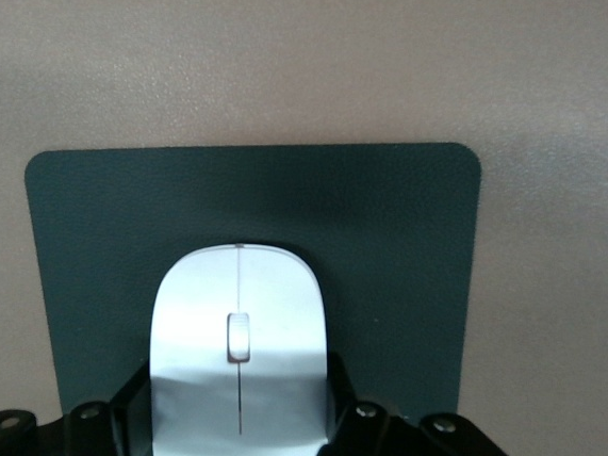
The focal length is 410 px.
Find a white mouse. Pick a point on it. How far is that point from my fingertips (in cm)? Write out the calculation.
Where the fingertips would meet: pixel (244, 386), depth ≈ 16.4 cm
White mouse: pixel (237, 361), depth ≈ 13.0 cm
Ahead = object depth - fingertip depth = 13.0 - 16.4 = -3.4 cm
Right of the fingertips ≈ 0.0 cm
Down from the fingertips ≈ -2.1 cm
Distance = √(ahead² + right² + down²) = √((-3.4)² + 0.0² + (-2.1)²) = 4.0 cm
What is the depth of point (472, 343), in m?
0.156
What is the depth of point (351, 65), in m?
0.136
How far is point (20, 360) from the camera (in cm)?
16.8
